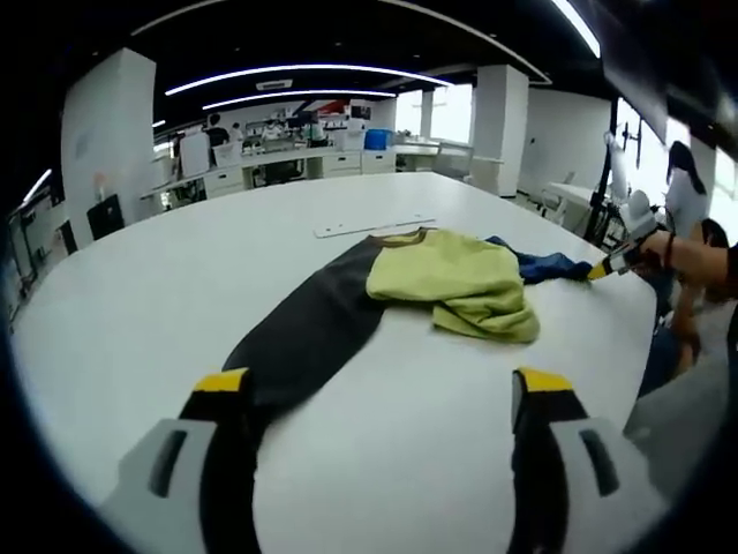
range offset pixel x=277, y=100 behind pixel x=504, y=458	4.91 m
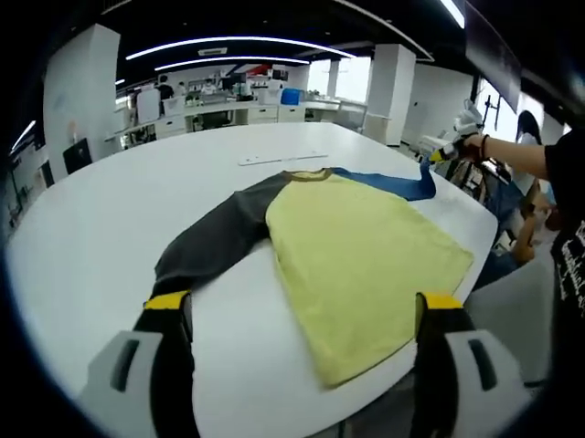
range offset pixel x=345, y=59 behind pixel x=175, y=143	4.16 m
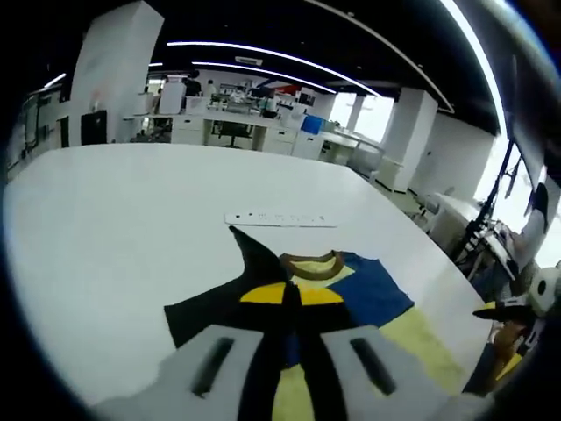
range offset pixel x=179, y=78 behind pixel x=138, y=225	1.18 m
